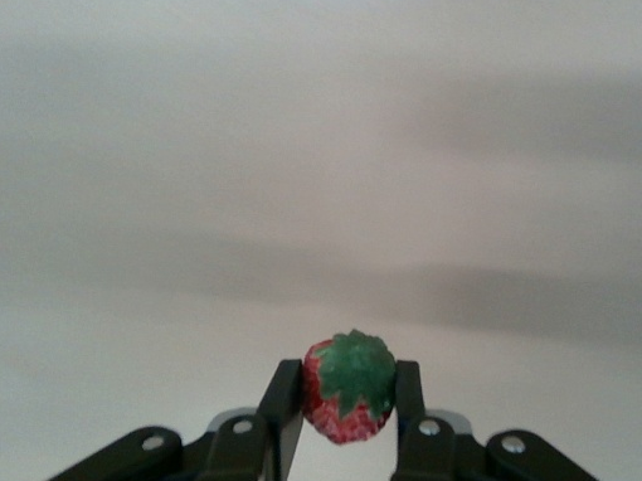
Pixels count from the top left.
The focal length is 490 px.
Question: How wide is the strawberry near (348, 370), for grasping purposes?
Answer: The estimated width of the strawberry near (348, 370) is 0.026 m.

